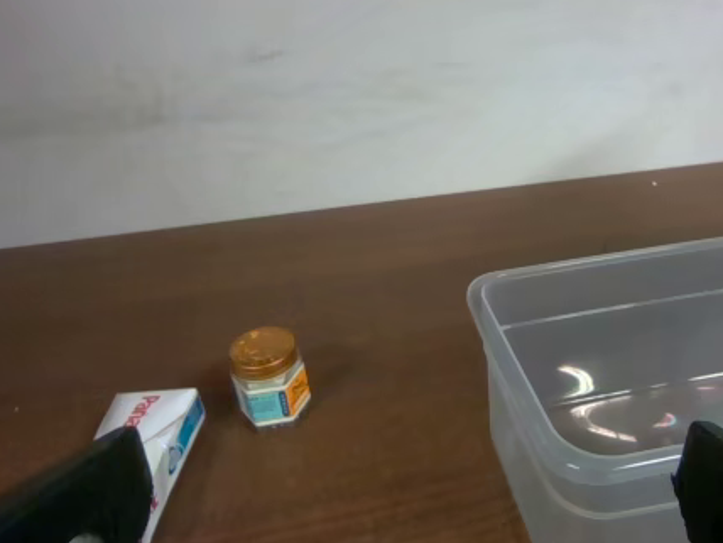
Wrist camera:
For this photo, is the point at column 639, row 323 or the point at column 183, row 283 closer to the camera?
the point at column 639, row 323

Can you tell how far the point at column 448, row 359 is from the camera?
roughly 379 millimetres

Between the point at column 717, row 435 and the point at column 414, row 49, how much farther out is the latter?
roughly 476 millimetres

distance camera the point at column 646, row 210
roughly 543 millimetres

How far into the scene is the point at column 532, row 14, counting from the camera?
roughly 547 millimetres

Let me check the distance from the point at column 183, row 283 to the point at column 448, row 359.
roughly 268 millimetres

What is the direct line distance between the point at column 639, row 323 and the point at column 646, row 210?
roughly 295 millimetres

